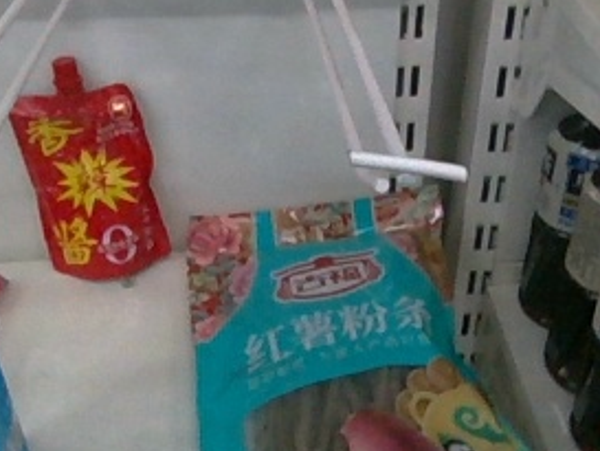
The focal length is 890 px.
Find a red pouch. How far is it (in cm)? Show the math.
Pixel: (80, 194)
Endpoints: (33, 185), (151, 151)
Size in the image = √((151 - 33)² + (185 - 151)²) = 123 px
Physical size ≈ 9.2 cm
Depth = focal length × physical size / size in the image = 890 × 9.2 / 123 = 66.6 cm
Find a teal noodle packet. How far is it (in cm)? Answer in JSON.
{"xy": [372, 449], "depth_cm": 48.3}
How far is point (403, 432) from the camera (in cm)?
49.4
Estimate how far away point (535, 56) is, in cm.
62.1
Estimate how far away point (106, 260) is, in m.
0.68
